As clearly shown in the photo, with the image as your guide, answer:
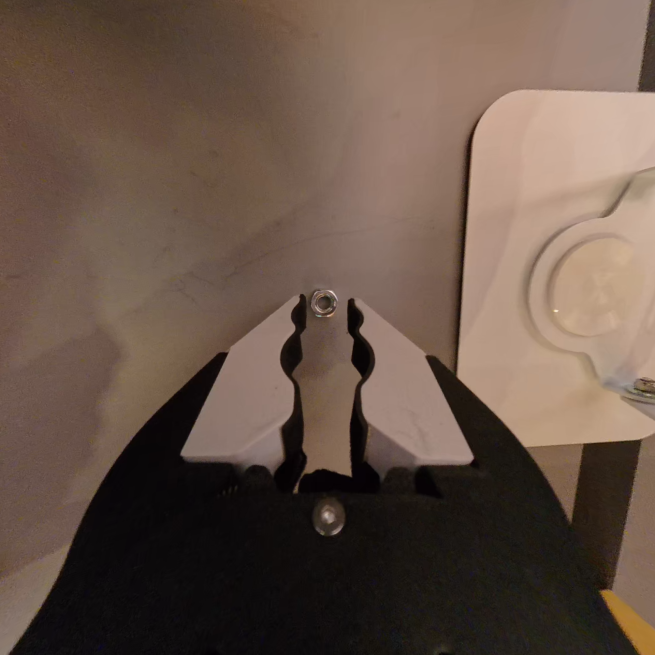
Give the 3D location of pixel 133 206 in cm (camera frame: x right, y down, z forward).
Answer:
(-11.1, -6.9, 15.8)

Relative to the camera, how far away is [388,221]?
0.170m

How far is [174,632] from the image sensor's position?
0.123 feet

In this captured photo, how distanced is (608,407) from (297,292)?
23.6 centimetres

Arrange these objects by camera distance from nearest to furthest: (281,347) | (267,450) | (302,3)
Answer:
(267,450) < (281,347) < (302,3)

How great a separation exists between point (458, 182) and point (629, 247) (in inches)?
4.49

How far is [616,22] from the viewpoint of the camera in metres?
0.159

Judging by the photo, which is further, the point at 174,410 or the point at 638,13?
the point at 638,13

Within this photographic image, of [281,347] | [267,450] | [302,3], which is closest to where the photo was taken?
[267,450]

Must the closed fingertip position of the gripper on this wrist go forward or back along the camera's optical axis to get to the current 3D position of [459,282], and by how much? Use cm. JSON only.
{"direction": "forward", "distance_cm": 2.7}

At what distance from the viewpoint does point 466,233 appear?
0.562 ft

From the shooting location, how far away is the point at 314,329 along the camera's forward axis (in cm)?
17.8

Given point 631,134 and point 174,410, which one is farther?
point 631,134

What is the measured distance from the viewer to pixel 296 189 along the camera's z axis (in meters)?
0.163

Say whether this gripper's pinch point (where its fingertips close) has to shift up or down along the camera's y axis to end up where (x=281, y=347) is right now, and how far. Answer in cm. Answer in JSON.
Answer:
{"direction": "down", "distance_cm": 2.1}

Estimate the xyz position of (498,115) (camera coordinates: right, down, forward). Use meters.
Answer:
(0.100, -0.123, 0.160)

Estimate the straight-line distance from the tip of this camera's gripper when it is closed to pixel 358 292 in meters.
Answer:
0.031

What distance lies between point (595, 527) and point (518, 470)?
0.268 meters

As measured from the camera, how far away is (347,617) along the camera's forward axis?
3.9cm

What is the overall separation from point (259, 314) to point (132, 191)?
0.098m

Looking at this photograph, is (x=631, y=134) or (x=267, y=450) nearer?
(x=267, y=450)

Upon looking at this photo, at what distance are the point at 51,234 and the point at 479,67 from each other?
264 millimetres

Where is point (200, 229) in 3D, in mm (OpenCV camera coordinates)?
(-75, -58, 163)

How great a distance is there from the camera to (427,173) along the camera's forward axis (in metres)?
0.167

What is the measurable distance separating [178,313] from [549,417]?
0.263m

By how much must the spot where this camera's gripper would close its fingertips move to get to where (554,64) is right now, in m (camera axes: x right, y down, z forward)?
(0.132, -0.139, 0.008)

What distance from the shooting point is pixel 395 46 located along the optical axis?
154 mm
